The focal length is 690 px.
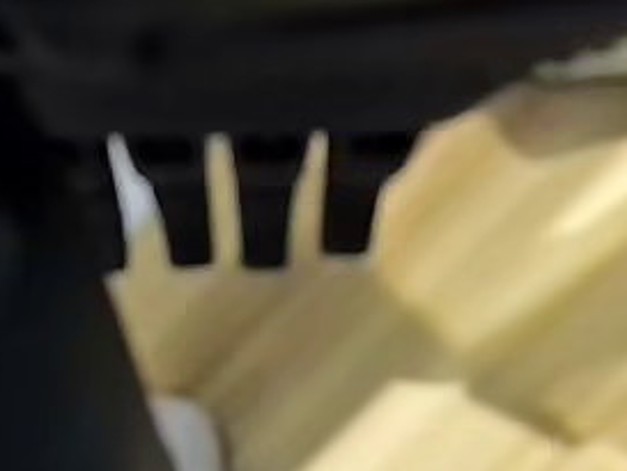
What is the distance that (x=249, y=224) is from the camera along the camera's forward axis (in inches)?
5.14

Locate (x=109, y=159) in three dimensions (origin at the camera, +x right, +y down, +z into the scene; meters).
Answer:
(-0.034, -0.013, 0.112)

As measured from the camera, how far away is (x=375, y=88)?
0.064 m

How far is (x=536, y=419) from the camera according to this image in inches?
6.02

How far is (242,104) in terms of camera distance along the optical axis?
6.4 centimetres

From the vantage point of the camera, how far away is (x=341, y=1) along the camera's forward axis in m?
0.052

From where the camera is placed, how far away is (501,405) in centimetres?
16.1

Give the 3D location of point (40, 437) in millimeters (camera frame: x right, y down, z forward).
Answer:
(-24, 17, 57)

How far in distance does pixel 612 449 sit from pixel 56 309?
0.118m

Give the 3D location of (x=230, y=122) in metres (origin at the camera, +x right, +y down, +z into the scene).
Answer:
(-0.008, -0.011, 0.066)

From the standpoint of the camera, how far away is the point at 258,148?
11.0 cm

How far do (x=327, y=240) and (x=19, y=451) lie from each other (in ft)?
0.292

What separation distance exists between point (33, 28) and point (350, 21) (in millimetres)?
24

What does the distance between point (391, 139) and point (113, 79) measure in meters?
0.058

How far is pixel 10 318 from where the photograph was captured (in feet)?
0.175

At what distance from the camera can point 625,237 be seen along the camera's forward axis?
16.7 centimetres

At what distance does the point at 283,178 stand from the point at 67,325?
64 millimetres
